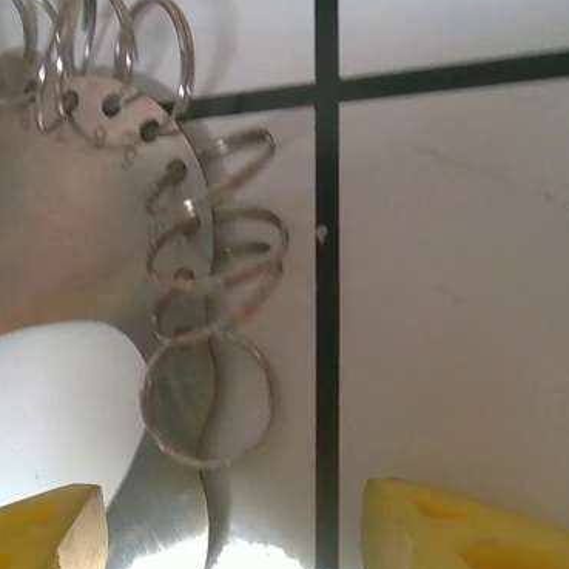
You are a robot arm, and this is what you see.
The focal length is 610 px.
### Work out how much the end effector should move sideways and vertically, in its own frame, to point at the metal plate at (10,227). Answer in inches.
1.8 to the left / 1.1 up

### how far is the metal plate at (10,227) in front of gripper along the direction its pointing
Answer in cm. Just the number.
4.9

